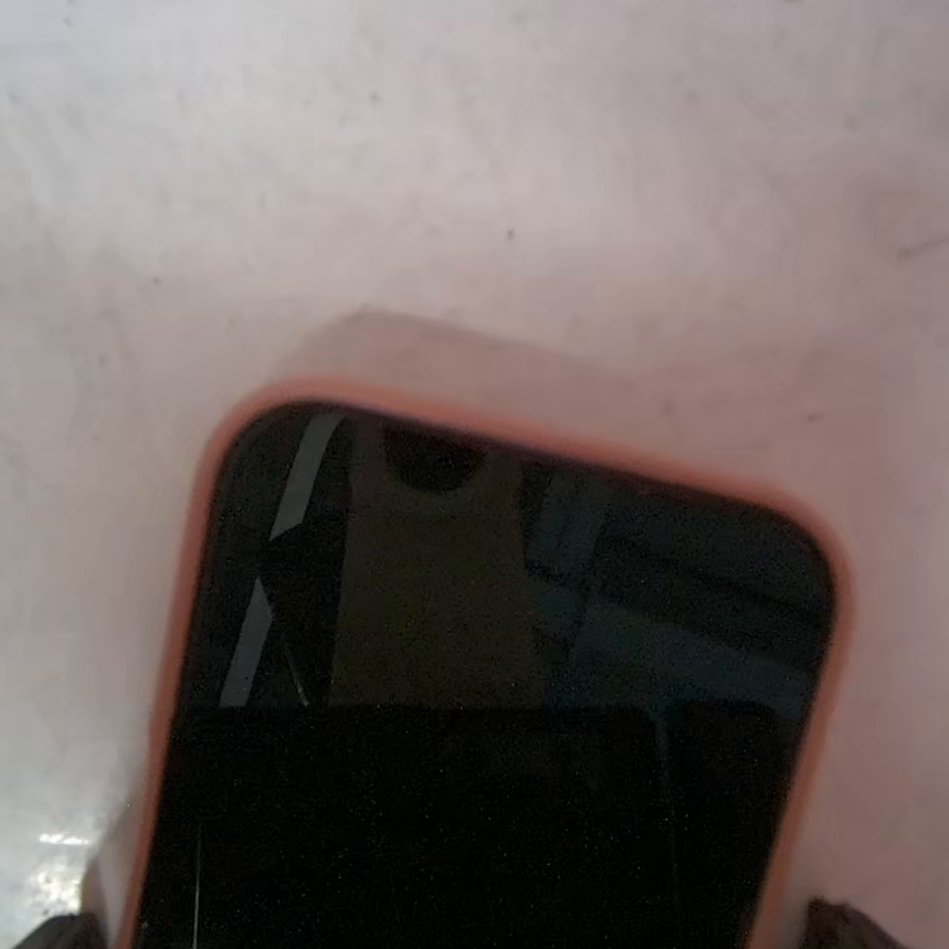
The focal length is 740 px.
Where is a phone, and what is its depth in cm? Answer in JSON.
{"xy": [503, 649], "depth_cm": 9.1}
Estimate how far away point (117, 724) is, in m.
0.095
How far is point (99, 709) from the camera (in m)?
0.094
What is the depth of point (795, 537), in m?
0.087
